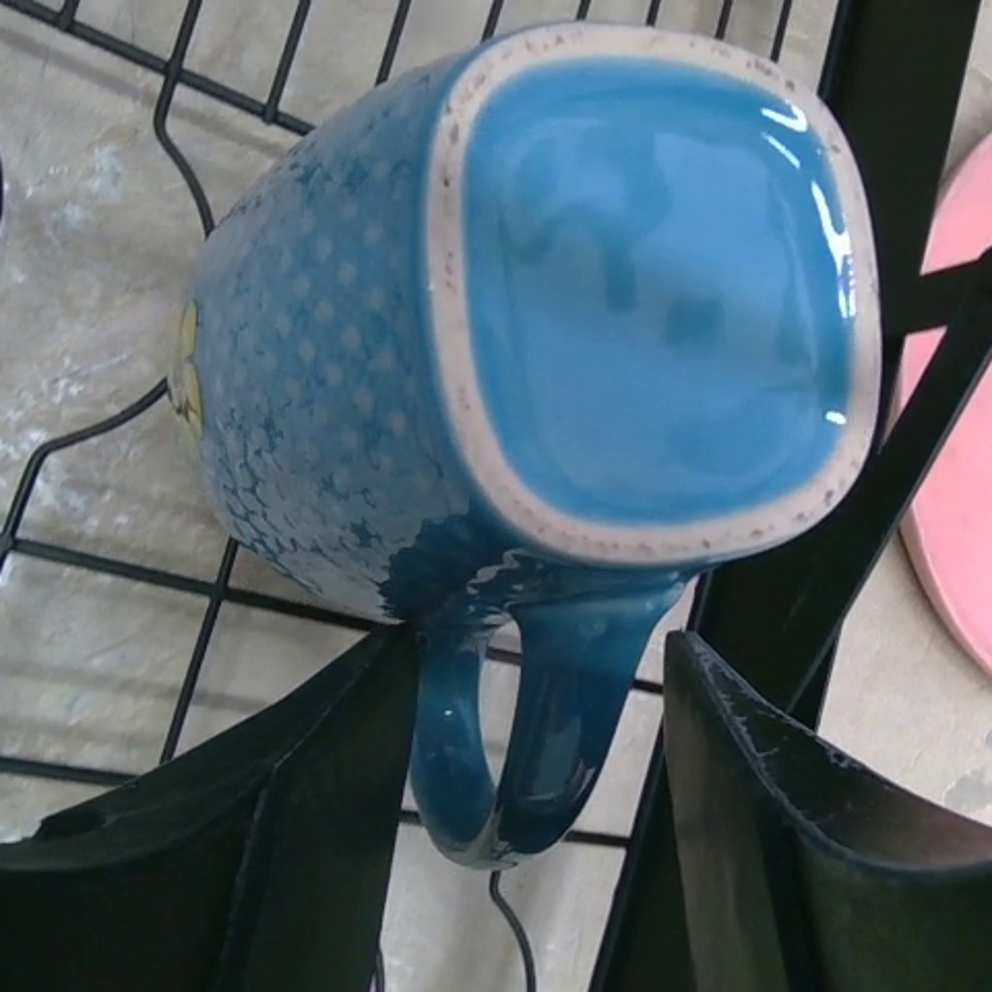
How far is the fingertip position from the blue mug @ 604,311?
Approx. 0.076 m.
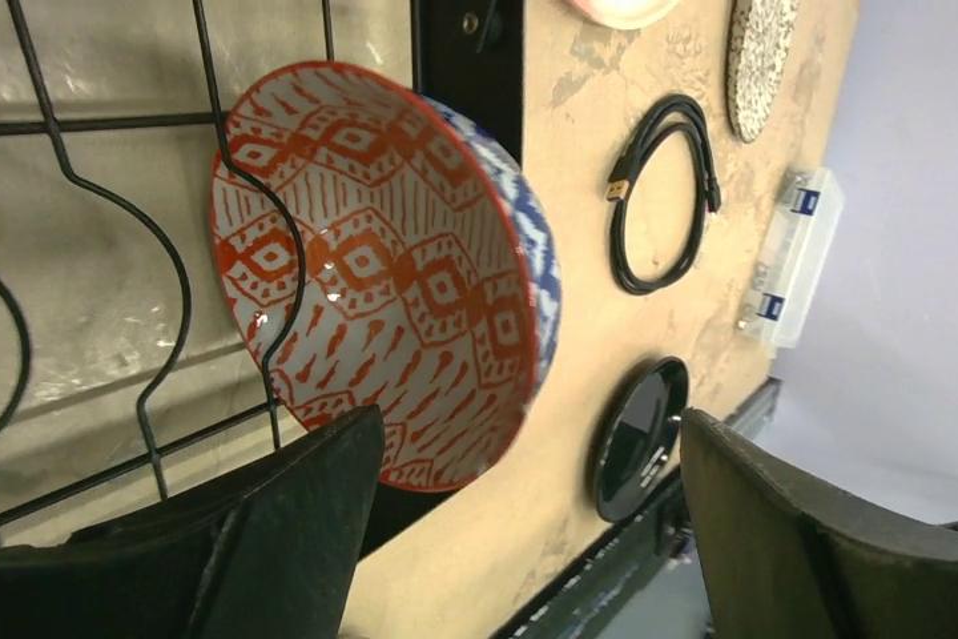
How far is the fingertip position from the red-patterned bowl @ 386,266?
Approx. 0.062 m.
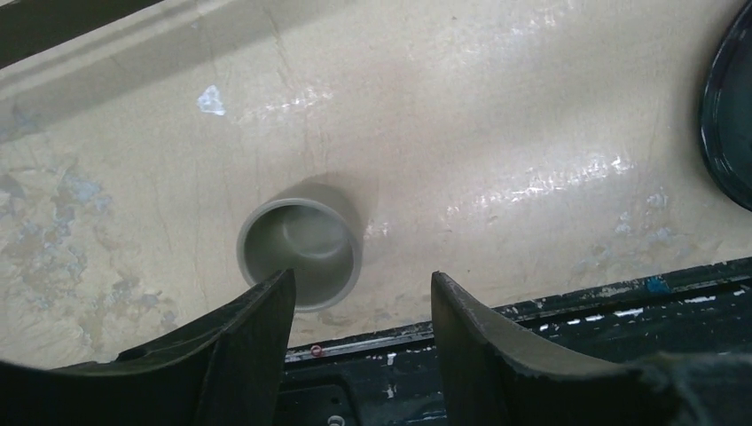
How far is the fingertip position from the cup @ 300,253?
Approx. 0.113 m.
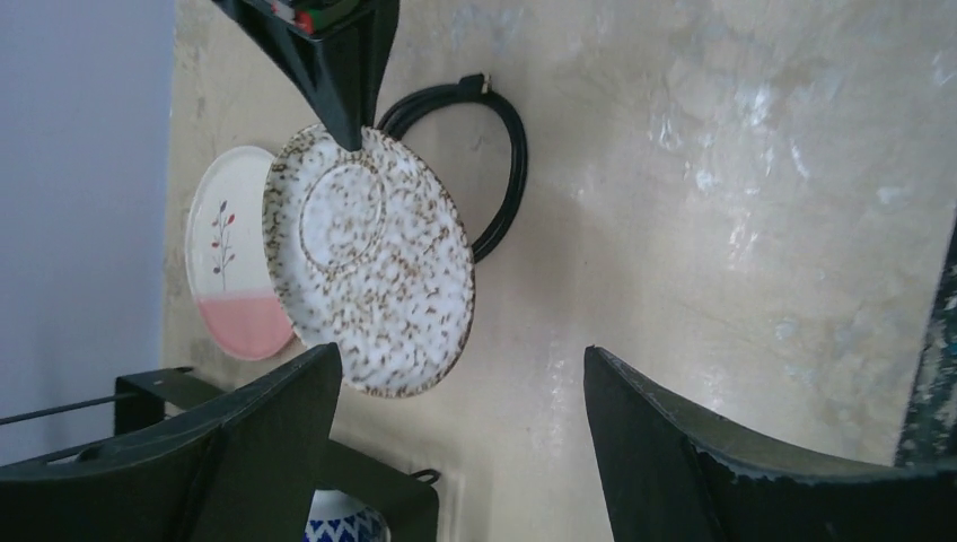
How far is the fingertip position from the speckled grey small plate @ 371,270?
Approx. 0.119 m.
